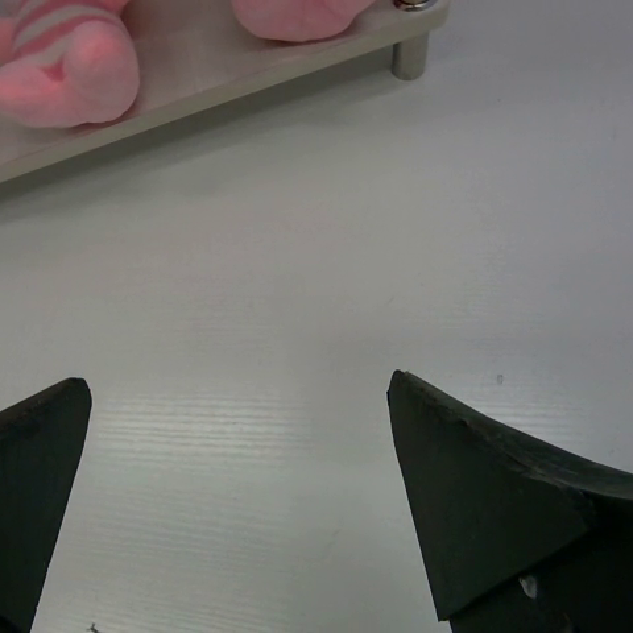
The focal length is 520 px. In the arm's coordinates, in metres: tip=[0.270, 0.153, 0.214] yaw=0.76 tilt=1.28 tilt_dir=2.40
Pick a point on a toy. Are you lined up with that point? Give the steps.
Toy: pixel (66, 53)
Going straight down, the gripper lands at: (318, 466)
Offset right in the picture ≈ -0.115 m
Offset up in the picture ≈ 0.216 m
Picture right, in the arm's axes = (cos(yaw), sin(yaw)) = (cos(0.76), sin(0.76)) = (0.725, 0.689)
Picture up, in the arm's axes = (-sin(yaw), cos(yaw)) = (-0.689, 0.725)
Move = offset right · picture right + offset up · picture up = -0.115 · (0.725, 0.689) + 0.216 · (-0.689, 0.725) = (-0.232, 0.077) m
Goal = tip + move = (0.270, 0.153) + (-0.232, 0.077) = (0.038, 0.230) m
Distance to move = √((-0.232)² + 0.077²) = 0.244 m
Lined up (within 0.02 m)? 0.244 ≥ 0.02, so no
